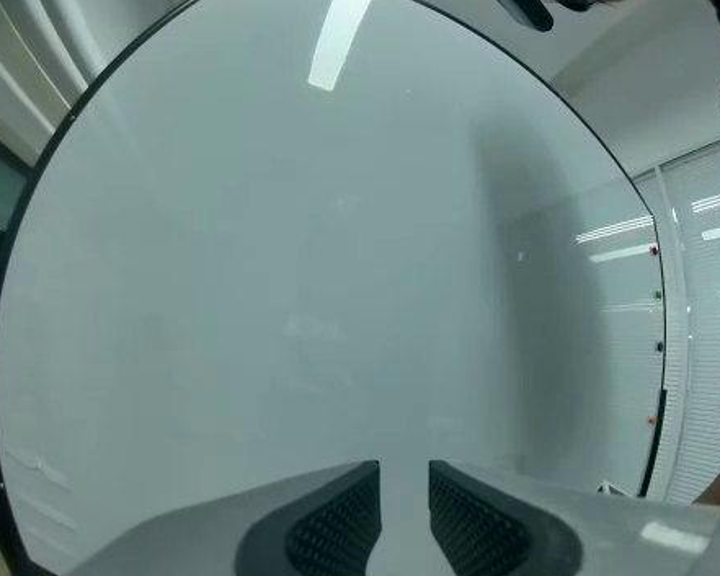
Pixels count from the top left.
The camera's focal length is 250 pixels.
**Question:** Find the distance between point (319, 165) and the camera. Report lengths in m. Roughly is fine.
**Answer:** 0.20 metres

**Question:** Find the distance between point (278, 250) and the camera. Report lengths in m. Roughly is fine.
**Answer:** 0.18 metres

**Question:** Find the distance between point (510, 175) and the camera. Report lengths in m. Roughly is fine.
**Answer:** 0.26 metres

**Question:** Find the distance between point (400, 212) and the camera. Report lengths in m. Roughly is fine.
**Answer:** 0.21 metres

**Question:** Find the distance between point (629, 412) and the camera. Report lengths in m. Roughly is fine.
**Answer:** 0.25 metres

**Question:** Find the distance between point (364, 237) and the camera. Report lengths in m. Roughly is fine.
**Answer:** 0.20 metres

**Question:** how far away is point (528, 188) from the camera in this shot
Report lengths in m. Roughly is fine.
**Answer:** 0.27 metres

